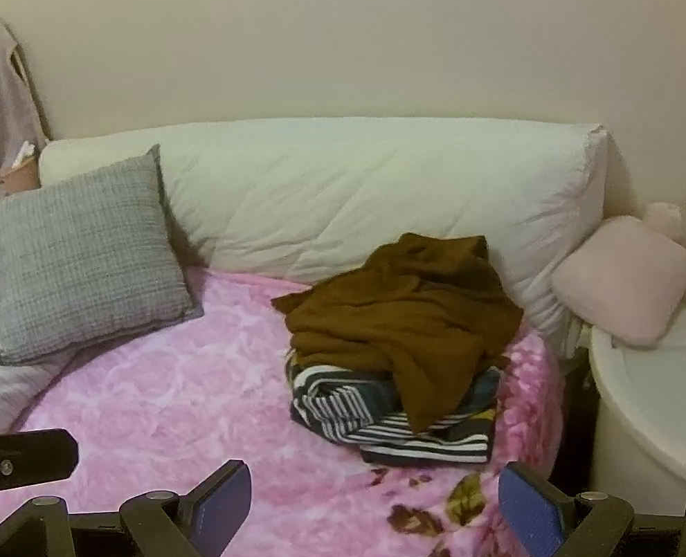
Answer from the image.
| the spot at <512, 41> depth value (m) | 0.731 |
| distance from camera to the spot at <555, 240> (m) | 0.736 |
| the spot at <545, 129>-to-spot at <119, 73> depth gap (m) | 0.458 |
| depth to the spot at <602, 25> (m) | 0.640 |
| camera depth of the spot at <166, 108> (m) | 1.180 |
